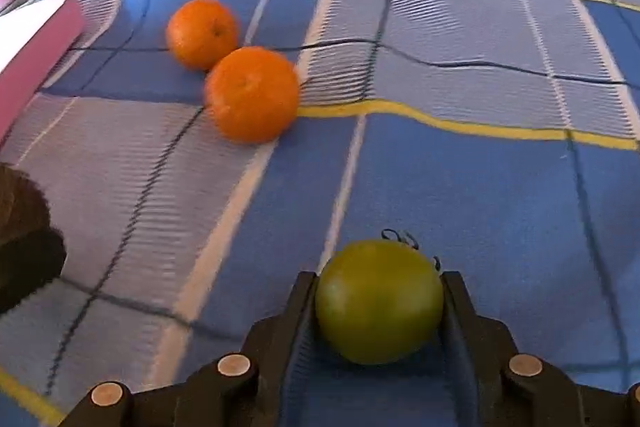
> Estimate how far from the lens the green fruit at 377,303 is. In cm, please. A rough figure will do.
10 cm
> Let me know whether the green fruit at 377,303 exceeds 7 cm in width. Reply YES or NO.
NO
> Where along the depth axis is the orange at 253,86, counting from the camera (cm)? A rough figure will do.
16 cm
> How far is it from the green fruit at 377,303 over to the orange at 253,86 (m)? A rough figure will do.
0.10 m
